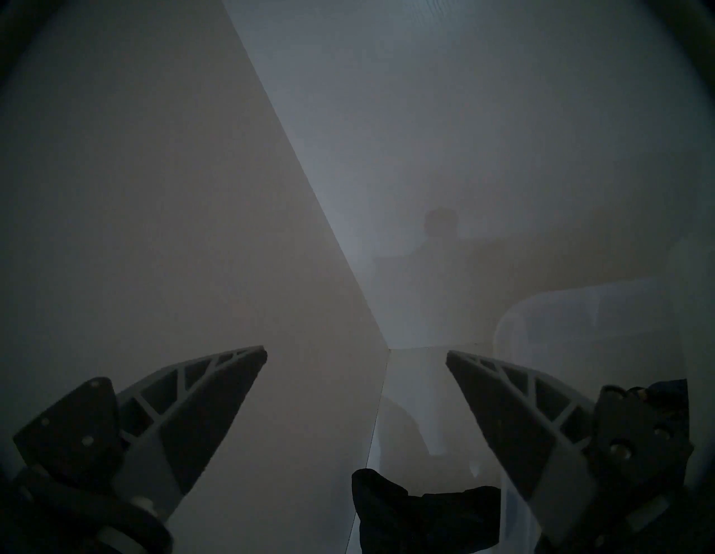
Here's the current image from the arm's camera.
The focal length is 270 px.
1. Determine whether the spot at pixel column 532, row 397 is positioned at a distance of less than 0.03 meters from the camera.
no
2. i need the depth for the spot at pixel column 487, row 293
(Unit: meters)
0.377 meters
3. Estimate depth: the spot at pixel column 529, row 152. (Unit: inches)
10.0 inches
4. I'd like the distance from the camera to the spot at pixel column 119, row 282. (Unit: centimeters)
13.3 centimeters
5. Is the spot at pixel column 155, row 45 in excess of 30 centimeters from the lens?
no
